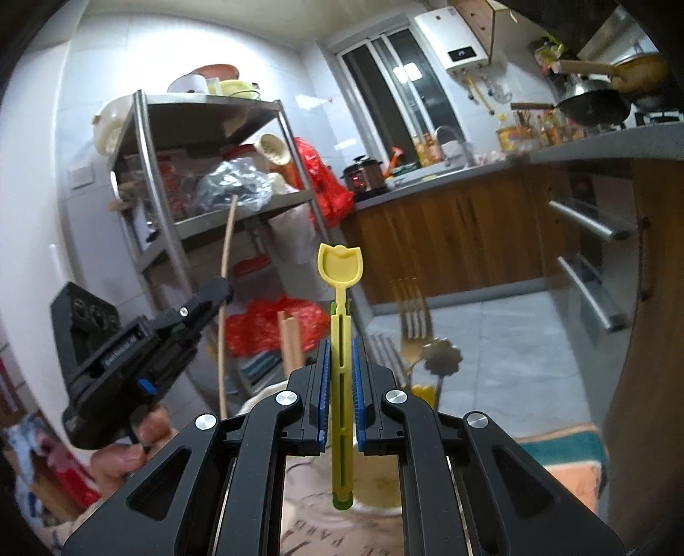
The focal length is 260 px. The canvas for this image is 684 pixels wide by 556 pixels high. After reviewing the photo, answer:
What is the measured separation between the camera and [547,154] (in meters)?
0.574

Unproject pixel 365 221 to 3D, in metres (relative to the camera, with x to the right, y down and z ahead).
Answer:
(0.145, -0.387, 1.637)

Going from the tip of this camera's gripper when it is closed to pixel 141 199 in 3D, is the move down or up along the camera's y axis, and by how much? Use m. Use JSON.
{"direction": "up", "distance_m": 0.270}

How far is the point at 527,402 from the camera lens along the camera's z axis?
70.2 centimetres

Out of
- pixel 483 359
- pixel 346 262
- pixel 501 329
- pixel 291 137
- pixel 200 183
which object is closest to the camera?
pixel 346 262

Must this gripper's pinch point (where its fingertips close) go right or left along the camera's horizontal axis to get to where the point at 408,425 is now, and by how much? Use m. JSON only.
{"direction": "right", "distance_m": 0.018}

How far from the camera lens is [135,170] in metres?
0.514

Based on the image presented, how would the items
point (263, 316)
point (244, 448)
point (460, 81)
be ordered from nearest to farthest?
point (244, 448)
point (263, 316)
point (460, 81)

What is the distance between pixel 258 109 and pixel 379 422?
98.4cm

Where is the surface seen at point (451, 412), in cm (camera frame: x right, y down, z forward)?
(41.0, 48.6, 84.7)

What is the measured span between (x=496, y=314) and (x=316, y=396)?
1.499 meters

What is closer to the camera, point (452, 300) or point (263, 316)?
point (263, 316)

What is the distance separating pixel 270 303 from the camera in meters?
0.825

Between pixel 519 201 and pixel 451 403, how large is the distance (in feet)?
3.560

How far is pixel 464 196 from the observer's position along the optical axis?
50.86 inches

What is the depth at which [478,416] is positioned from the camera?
67 millimetres

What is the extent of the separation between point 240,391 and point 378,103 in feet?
7.498

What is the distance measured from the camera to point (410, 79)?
1.653 m

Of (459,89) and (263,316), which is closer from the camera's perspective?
(263,316)

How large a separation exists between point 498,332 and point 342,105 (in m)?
1.934

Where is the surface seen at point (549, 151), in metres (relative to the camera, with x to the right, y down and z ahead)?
(0.630, -0.400, 0.538)

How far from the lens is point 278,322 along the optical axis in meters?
0.747

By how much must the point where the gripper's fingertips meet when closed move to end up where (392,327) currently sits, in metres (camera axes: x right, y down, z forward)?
(0.318, 0.251, 1.524)

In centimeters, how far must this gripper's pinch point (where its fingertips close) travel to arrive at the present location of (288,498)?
14.0

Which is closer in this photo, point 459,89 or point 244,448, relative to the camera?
point 244,448

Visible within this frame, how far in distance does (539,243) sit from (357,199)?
1.168 m

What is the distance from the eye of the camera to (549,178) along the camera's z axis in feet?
2.328
